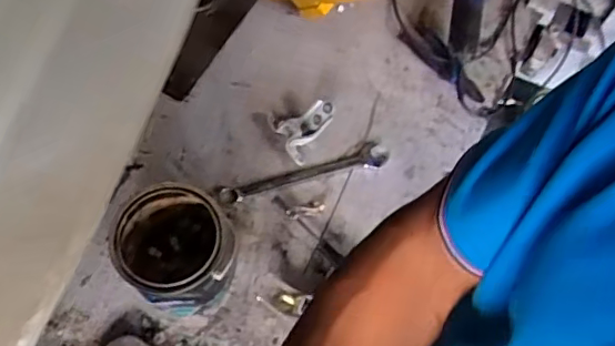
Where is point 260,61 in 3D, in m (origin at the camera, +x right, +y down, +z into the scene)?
(-0.084, -0.199, 1.099)

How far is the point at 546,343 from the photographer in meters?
0.29

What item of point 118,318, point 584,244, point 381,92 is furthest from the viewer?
point 381,92

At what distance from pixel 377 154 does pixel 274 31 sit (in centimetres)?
29.5

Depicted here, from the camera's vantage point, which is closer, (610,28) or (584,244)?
(584,244)

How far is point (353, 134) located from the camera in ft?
3.46

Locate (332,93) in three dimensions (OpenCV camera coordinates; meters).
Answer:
(0.044, -0.141, 1.095)

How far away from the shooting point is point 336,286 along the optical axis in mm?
443

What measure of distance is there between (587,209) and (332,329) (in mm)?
206

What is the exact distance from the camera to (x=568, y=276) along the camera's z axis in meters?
0.29

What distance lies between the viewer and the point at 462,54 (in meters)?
1.08

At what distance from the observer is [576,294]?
281 millimetres

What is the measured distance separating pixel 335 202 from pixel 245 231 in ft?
0.51

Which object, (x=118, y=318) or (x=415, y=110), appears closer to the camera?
(x=118, y=318)

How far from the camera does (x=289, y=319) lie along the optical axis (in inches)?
36.96

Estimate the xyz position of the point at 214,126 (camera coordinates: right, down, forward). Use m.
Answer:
(-0.161, -0.080, 1.075)

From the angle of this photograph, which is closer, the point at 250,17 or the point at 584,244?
the point at 584,244

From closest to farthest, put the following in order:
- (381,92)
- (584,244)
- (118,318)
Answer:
(584,244), (118,318), (381,92)

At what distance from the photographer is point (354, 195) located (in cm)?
100.9

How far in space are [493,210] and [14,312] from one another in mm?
284

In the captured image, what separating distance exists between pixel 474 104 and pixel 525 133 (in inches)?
30.21

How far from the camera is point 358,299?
0.43 metres

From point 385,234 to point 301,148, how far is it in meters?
0.61
